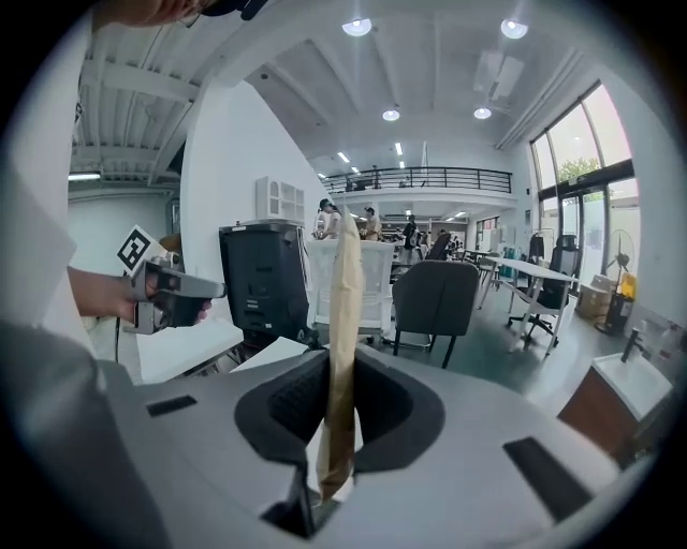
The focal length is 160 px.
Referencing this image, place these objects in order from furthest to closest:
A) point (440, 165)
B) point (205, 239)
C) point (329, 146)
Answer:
1. point (329, 146)
2. point (440, 165)
3. point (205, 239)

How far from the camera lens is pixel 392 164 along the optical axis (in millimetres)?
5038

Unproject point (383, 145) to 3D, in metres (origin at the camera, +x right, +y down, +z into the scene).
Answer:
(1.404, -4.437, 4.717)

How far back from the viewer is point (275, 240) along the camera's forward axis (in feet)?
3.425

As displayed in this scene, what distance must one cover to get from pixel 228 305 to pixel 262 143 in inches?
101.14

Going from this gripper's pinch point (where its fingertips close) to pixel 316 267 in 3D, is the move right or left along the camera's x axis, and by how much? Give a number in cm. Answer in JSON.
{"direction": "left", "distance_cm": 14.3}

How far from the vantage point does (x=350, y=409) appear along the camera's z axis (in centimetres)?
9.4

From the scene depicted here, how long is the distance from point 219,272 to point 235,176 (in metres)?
1.592

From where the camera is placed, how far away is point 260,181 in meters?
2.136

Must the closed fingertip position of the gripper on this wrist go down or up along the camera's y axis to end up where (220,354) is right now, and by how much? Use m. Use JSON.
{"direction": "down", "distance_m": 0.306}

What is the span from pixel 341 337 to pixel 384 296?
2.713ft

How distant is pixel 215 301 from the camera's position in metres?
1.054

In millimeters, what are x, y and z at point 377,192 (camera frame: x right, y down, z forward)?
(1127, -2661, 5021)

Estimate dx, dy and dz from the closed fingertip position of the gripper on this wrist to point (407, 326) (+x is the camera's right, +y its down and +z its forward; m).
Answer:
(0.341, 0.232, 0.685)

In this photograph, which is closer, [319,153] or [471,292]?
[471,292]

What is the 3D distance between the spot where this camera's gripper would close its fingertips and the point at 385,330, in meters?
0.824

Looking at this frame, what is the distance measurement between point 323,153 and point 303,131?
44.28 inches

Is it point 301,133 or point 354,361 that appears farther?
point 301,133

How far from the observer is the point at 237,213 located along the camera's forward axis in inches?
76.85

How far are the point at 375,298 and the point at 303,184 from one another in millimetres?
3140

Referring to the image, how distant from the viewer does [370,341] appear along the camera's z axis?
1345 millimetres

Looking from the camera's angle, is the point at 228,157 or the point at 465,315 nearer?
the point at 465,315

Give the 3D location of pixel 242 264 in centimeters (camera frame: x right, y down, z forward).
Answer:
(-75.8, -5.8, 109.5)

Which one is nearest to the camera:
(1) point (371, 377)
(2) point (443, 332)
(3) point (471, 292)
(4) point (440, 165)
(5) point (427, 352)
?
(1) point (371, 377)

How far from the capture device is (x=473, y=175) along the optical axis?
383.1 centimetres

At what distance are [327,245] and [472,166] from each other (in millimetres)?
6170

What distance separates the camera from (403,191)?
15.503 feet
